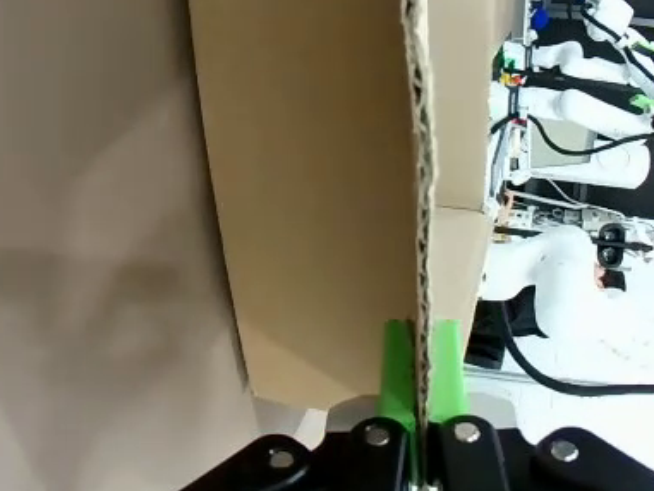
In this image, point [436, 248] is behind point [301, 296] by roughly 0.163 m.
Point [625, 261] lies at a distance from point [436, 248] of about 2.013 m.
Of point [251, 48] and point [2, 76], the one sitting further away is point [251, 48].
The depth at point [67, 462] is 0.210 m.
